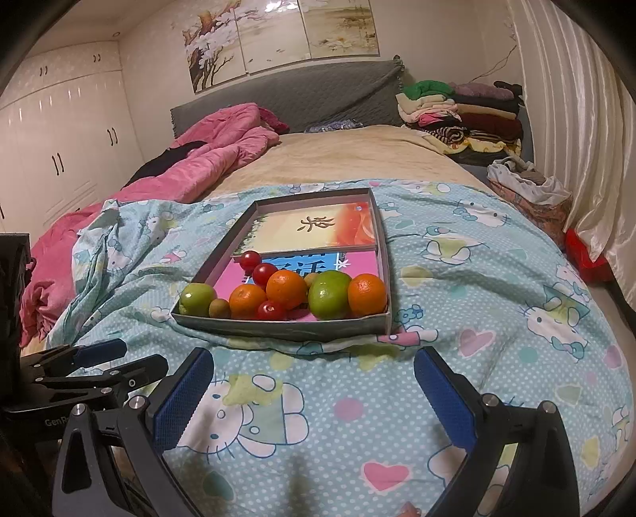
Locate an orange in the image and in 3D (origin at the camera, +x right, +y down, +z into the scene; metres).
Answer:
[367,294], at (0.040, 0.012, 0.187)

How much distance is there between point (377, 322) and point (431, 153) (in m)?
0.83

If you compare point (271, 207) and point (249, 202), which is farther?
point (249, 202)

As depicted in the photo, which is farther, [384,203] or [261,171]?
[261,171]

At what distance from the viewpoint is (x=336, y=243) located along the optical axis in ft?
1.05

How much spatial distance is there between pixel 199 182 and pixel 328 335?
696 millimetres

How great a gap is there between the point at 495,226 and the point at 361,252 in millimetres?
235

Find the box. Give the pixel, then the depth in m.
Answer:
[286, 325], 0.203 m

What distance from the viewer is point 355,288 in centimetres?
19.4

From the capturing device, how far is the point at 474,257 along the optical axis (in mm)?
248

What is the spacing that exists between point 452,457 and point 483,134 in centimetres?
176.4

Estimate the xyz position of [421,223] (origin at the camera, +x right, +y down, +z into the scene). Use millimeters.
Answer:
(157, -82, 332)

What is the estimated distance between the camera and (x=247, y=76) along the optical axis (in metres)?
1.62

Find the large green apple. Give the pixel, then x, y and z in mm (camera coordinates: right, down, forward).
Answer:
(329,295), at (12, 15, 211)

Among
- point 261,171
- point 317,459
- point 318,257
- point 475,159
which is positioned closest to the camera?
point 317,459

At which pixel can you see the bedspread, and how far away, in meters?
(477, 286), 0.231 meters

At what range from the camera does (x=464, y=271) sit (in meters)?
0.23

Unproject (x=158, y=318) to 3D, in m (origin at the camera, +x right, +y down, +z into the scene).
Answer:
(-0.188, 0.047, 0.246)

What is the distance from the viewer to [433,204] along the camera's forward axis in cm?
39.4

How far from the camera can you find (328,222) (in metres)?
0.37

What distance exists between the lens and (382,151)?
78.6 centimetres

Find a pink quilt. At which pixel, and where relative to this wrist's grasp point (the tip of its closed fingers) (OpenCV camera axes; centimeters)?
[223,151], offset (-38.4, -56.5, 73.3)
